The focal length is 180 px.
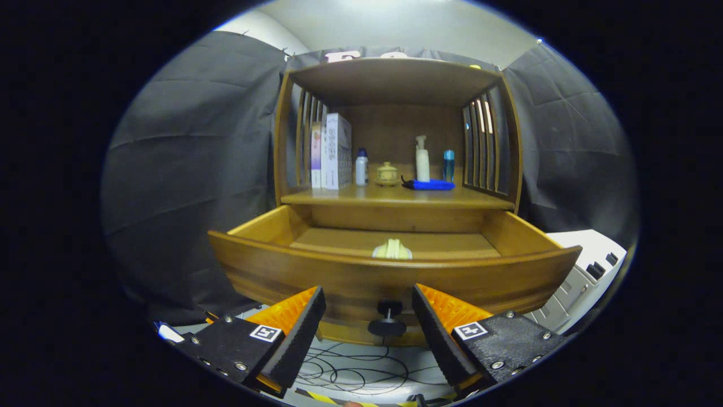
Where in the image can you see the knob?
(387, 317)

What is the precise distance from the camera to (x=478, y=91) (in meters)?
0.364

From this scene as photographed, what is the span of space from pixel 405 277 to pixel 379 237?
0.304m

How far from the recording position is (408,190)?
0.499 m

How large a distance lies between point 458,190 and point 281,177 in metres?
0.511

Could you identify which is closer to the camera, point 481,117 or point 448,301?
point 448,301

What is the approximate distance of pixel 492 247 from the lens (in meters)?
0.348

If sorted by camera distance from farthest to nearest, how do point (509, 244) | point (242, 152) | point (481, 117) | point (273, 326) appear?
1. point (242, 152)
2. point (481, 117)
3. point (509, 244)
4. point (273, 326)

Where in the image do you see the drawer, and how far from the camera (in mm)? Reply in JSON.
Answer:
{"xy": [390, 277], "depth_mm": 145}

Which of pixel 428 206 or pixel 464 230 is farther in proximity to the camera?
pixel 464 230

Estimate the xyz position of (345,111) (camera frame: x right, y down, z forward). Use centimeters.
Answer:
(-8.1, -45.7, 63.7)

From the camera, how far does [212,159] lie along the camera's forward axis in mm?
615

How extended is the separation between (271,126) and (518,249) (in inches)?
49.42

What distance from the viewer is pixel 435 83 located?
378 millimetres

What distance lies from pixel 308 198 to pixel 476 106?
60.7 cm

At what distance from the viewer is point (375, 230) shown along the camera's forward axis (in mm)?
491

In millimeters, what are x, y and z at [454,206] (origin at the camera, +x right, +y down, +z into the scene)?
(176, -10, 338)

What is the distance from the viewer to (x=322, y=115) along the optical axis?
0.610m

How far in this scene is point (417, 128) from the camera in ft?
2.039
